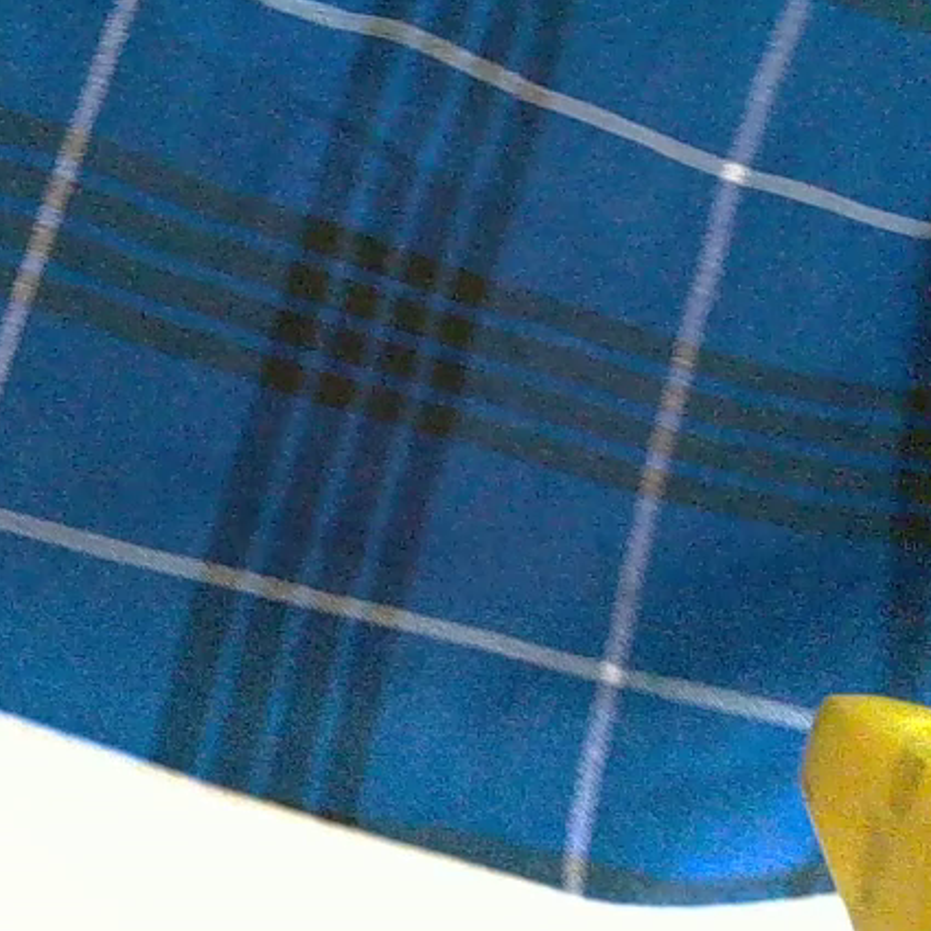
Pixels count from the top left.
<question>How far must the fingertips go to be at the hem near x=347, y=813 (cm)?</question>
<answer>9 centimetres</answer>
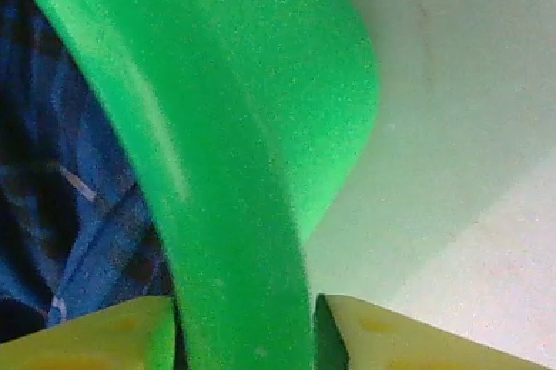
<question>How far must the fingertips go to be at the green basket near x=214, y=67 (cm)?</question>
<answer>5 centimetres</answer>
